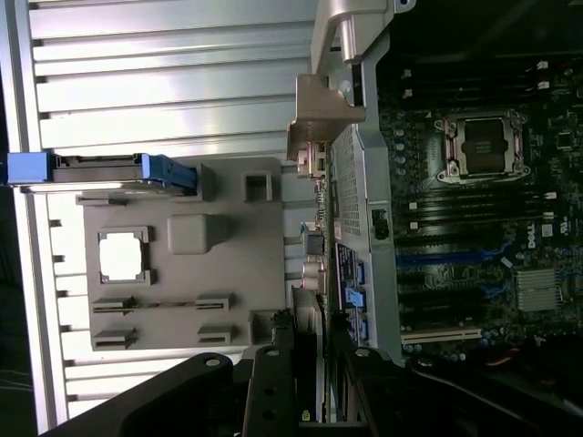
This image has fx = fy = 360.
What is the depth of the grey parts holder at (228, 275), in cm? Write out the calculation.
Actual span ≈ 21.7 cm
Edges: (86, 258), (284, 250)
Apparent span = √((284 − 86)² + (258 − 250)²) = 198 px
Depth = focal length × actual span ÷ apparent span = 360 × 21.7 ÷ 198 = 39.5 cm
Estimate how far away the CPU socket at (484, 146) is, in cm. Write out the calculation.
Actual span ≈ 8.4 cm
Edges: (444, 150), (522, 144)
Apparent span = √((522 − 444)² + (150 − 144)²) = 78 px
Depth = focal length × actual span ÷ apparent span = 360 × 8.4 ÷ 78 = 38.8 cm
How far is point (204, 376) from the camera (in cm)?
9.3
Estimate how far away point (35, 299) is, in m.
0.40
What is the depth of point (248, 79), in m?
0.40
